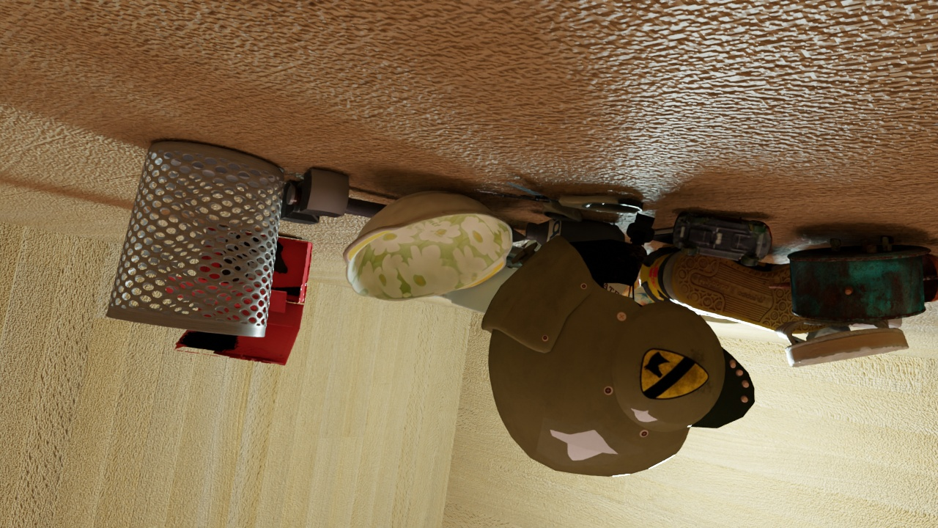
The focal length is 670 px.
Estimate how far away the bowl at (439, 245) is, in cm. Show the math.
Edge pixels: (344, 255), (513, 234)
Physical size across the view ≈ 19.0 cm
Size in pixels = √((513 - 344)² + (255 - 234)²) = 170 px
Distance = focal length × physical size / size in pixels = 670 × 19.0 / 170 = 74.9 cm
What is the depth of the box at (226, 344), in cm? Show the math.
Edge pixels: (280, 236), (259, 362)
Physical size across the view ≈ 25.2 cm
Size in pixels = √((280 - 259)² + (362 - 236)²) = 128 px
Distance = focal length × physical size / size in pixels = 670 × 25.2 / 128 = 131.9 cm
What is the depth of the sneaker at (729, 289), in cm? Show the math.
Edge pixels: (652, 301), (819, 326)
Physical size across the view ≈ 20.6 cm
Size in pixels = √((819 - 652)² + (326 - 301)²) = 169 px
Distance = focal length × physical size / size in pixels = 670 × 20.6 / 169 = 81.7 cm
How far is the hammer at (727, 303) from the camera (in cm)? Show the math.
Edge pixels: (639, 286), (819, 326)
Physical size across the view ≈ 25.2 cm
Size in pixels = √((819 - 639)² + (326 - 286)²) = 184 px
Distance = focal length × physical size / size in pixels = 670 × 25.2 / 184 = 91.8 cm
